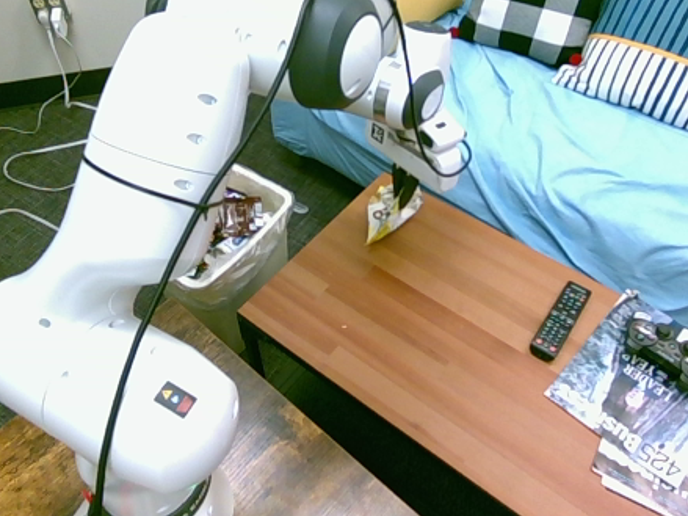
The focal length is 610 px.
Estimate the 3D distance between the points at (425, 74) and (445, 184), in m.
0.204
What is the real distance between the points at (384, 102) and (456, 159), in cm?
18.5
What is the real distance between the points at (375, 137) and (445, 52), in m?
0.230
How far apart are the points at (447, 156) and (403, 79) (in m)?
0.173
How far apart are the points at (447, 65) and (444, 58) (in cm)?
1.8
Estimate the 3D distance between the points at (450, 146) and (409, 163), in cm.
9.6
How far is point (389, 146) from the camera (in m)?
1.072
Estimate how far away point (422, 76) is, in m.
0.859
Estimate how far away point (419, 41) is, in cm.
88.7
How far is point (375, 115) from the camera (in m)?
0.891
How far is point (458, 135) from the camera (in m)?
0.969
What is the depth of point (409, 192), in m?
1.088
